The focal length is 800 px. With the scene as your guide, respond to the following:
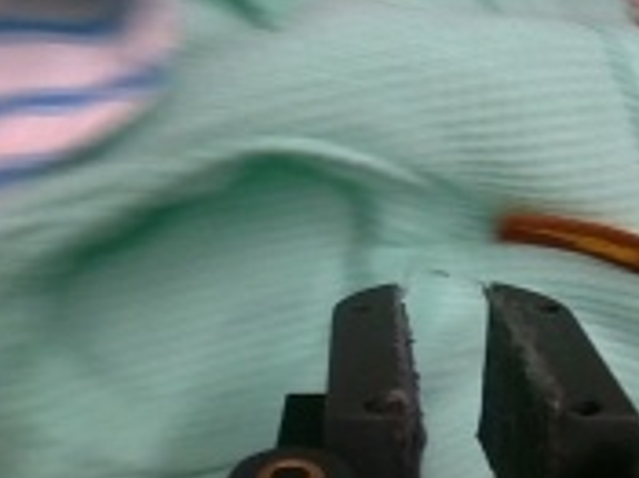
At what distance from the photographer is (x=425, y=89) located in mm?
110

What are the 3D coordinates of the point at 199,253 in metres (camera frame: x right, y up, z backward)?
(-0.017, -0.002, -0.114)

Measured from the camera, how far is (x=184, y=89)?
11.9 cm

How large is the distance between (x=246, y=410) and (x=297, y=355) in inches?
0.40

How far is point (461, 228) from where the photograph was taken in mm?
119

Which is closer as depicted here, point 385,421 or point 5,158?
point 385,421

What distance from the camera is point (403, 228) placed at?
0.118 m

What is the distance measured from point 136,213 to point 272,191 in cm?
2.0

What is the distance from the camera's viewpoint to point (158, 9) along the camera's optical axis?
0.409ft

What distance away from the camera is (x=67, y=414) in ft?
0.342

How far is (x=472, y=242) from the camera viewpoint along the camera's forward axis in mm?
120

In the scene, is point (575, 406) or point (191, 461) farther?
point (191, 461)

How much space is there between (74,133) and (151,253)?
0.020m

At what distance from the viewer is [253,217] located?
0.116m

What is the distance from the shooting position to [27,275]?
10.5cm

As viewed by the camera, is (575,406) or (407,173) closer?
(575,406)

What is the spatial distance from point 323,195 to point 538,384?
0.051m

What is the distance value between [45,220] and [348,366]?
0.154 ft

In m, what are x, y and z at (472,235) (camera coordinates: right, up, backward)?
(0.023, 0.000, -0.120)

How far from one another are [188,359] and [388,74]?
48 millimetres

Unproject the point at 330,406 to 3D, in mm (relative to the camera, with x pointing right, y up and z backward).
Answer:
(1, -16, -76)
